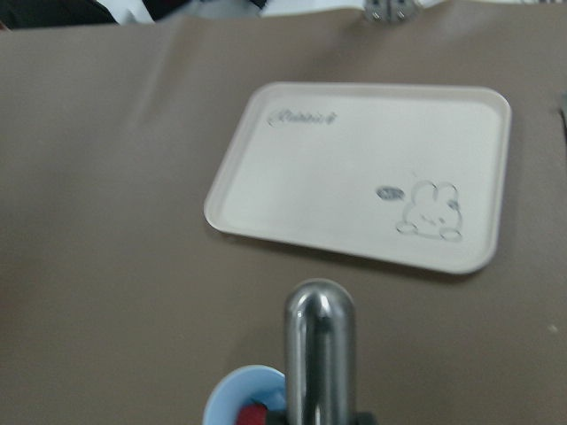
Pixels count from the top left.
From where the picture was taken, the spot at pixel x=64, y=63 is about 74.3 cm away.
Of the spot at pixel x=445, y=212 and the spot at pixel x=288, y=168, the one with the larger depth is the spot at pixel x=288, y=168.
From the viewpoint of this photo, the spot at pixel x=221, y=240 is 46.8 cm away.
